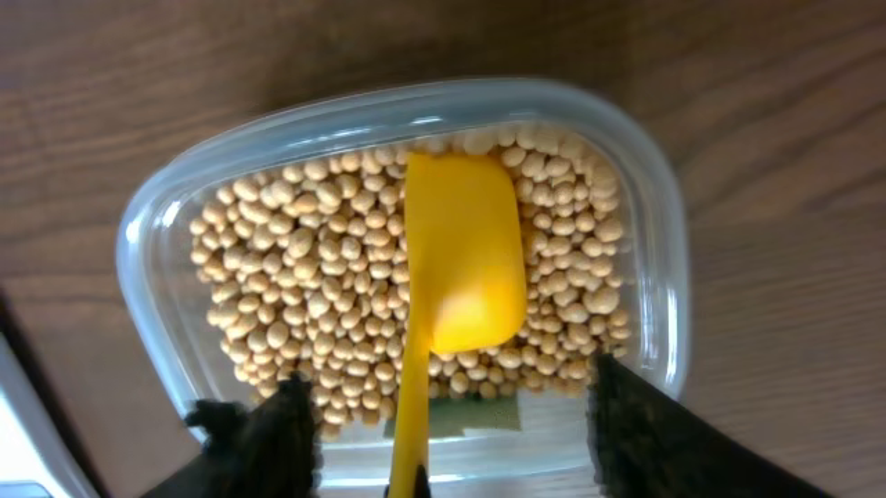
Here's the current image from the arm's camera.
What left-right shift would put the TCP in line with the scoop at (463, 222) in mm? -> Approximately 7 millimetres to the right.
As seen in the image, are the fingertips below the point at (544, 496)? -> No.
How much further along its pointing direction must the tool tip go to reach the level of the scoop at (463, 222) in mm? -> Close to 46 millimetres.
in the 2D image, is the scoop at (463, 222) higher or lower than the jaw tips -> In the 2D image, the scoop at (463, 222) appears higher than the jaw tips.
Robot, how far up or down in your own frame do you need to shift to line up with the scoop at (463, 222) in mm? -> 25 millimetres up relative to the gripper axis.
